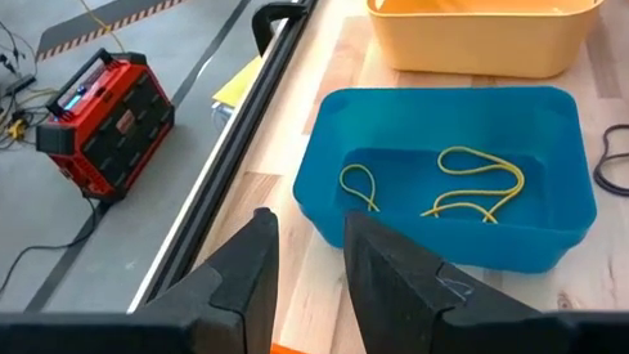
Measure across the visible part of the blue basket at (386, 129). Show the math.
True size ≈ 18.7 cm
Edge pixels: (296, 180), (589, 180)
Size in the image = 589 - 296 = 293 px
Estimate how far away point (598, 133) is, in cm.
34.1
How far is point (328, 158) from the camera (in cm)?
36.4
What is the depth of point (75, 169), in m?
1.536
